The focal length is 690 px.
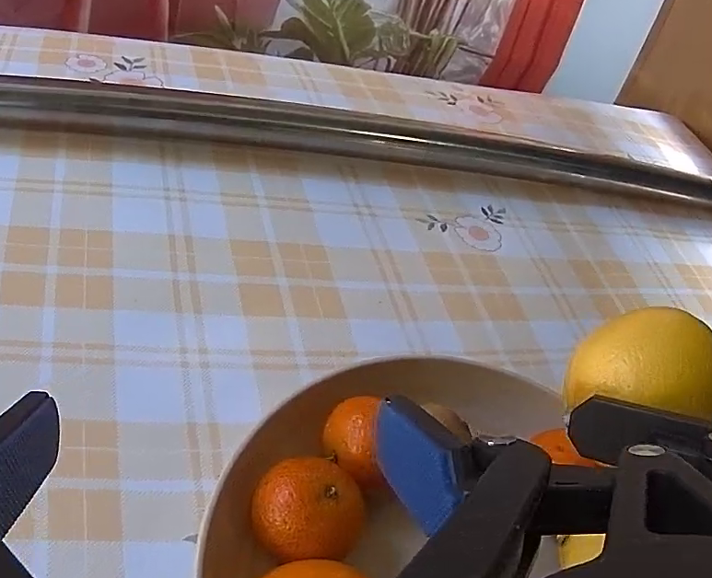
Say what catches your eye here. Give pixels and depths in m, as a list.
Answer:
- desk (87, 283): 0.281 m
- cream bowl (466, 384): 0.282 m

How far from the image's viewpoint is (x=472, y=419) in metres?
0.284

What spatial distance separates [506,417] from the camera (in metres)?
0.286

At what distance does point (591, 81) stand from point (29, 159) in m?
0.842

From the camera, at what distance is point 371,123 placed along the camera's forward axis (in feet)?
1.316

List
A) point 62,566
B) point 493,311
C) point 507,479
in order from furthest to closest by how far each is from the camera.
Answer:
1. point 493,311
2. point 62,566
3. point 507,479

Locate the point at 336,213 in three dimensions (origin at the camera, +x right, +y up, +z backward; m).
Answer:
(-0.010, 0.040, -0.371)

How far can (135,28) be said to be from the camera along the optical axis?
2.395 feet

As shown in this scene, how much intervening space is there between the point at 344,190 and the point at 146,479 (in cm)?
21.4

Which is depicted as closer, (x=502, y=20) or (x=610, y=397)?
(x=610, y=397)

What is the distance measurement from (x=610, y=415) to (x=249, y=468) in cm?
11.4

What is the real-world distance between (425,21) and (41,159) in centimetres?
59.7

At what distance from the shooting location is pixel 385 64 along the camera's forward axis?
0.826m

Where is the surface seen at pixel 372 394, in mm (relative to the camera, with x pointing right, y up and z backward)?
(7, -40, -263)

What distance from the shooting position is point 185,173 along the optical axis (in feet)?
1.161

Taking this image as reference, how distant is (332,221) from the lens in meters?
0.366

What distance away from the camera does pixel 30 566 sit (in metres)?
0.191

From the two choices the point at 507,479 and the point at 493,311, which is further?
the point at 493,311
